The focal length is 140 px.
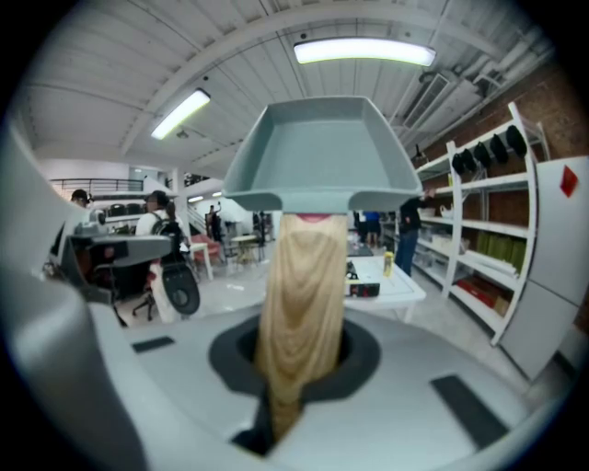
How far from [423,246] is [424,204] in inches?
33.86

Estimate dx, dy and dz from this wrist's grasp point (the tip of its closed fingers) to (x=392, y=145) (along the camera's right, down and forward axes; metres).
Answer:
(0.114, -0.151, 0.018)

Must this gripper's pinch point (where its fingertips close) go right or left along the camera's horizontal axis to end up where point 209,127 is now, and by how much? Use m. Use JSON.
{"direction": "left", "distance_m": 1.666}

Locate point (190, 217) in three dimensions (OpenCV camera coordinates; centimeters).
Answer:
(-542.8, -75.9, 598.7)

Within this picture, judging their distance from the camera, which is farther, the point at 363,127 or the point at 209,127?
the point at 209,127

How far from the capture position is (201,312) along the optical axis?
63.18 inches

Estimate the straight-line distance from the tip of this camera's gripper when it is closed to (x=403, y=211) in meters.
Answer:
2.280

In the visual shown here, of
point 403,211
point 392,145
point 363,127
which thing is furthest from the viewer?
point 403,211

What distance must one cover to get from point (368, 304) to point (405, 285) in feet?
0.919

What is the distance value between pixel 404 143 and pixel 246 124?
3975mm

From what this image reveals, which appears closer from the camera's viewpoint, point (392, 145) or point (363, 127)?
point (392, 145)

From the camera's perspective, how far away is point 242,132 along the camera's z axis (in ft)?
8.067

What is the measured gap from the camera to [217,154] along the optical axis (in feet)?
9.849

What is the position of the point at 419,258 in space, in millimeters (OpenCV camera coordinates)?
(2247, 472, 2068)

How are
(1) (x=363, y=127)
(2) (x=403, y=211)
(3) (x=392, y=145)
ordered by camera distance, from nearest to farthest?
(3) (x=392, y=145) → (1) (x=363, y=127) → (2) (x=403, y=211)

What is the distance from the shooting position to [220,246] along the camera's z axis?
3.770m

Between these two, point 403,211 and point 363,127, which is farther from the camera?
point 403,211

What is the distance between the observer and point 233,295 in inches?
81.46

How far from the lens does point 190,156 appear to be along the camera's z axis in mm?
2924

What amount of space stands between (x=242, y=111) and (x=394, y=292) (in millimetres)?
3001

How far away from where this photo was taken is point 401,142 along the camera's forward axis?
2.790m

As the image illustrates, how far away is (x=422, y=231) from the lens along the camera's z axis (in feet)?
6.894

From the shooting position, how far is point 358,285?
58.4cm

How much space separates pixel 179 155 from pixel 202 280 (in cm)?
317.0

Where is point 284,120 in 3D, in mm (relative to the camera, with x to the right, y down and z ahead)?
(-20, -176, 182)

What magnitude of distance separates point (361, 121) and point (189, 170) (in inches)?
189.08
